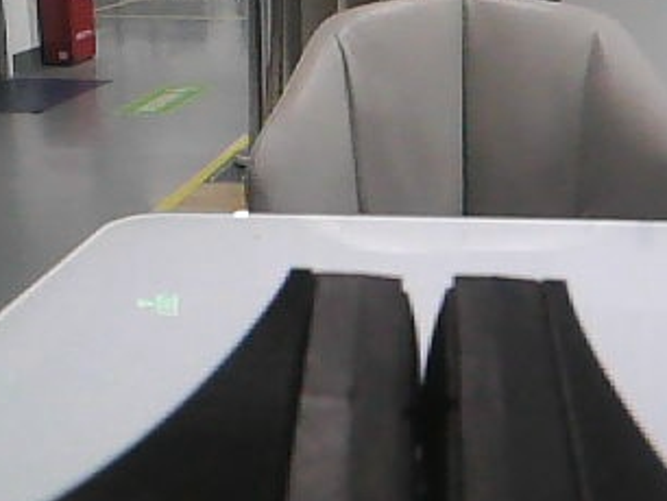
Query: Range to point (314, 188)?
Result: 111.0 centimeters.
Query: How much further from the camera does point (262, 151) appear to be than point (354, 408)?
Result: 100.4 centimeters.
Query: Which sits in front relative to the camera, point (458, 245) or point (410, 1)?
Result: Point (458, 245).
